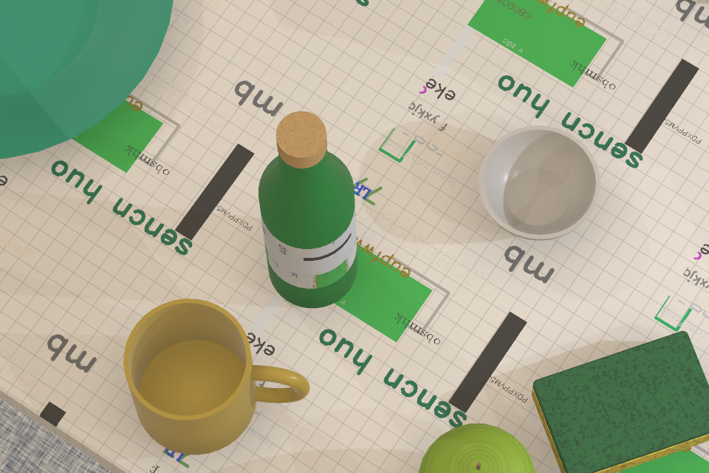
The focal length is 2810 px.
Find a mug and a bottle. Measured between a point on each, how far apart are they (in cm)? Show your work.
Mug: pixel (199, 377), depth: about 185.3 cm
Bottle: pixel (308, 216), depth: about 172.9 cm
Offset across the image: about 12.9 cm
Depth offset = 185.3 - 172.9 = 12.4 cm
Straight-line distance = sqrt(offset across the image^2 + depth offset^2) = sqrt(12.9^2 + 12.4^2) = 17.9 cm
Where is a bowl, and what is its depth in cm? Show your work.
Position in the image: (539, 182)
Opposite edges: (478, 183), (600, 183)
Apparent size = 600 - 478 = 122 px
Physical size: about 8.0 cm
Depth = focal length * physical size / apparent size = 2810 * 8.0 / 122 = 184.3 cm
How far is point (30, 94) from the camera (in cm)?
192.5
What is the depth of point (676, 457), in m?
1.833
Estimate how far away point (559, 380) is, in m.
1.826
